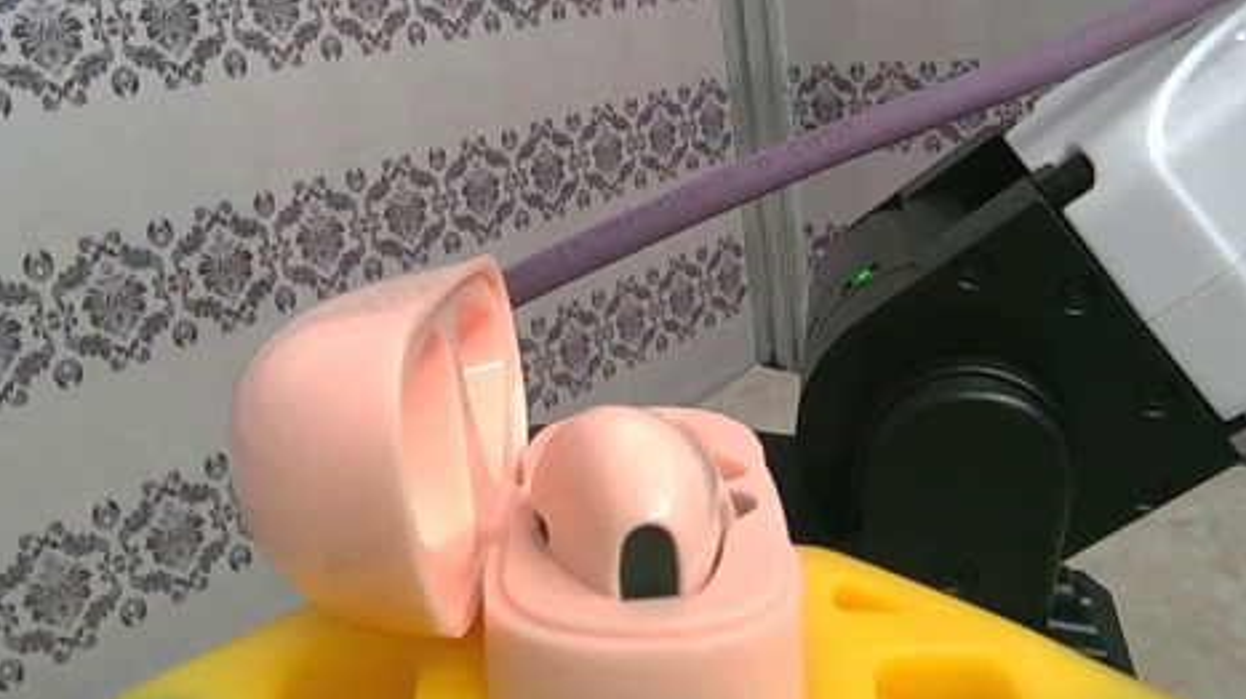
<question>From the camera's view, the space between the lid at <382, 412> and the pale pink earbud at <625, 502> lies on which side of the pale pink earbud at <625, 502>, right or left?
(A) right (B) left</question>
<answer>(B)</answer>
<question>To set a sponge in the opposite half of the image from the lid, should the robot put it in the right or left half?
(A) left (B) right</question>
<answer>(B)</answer>
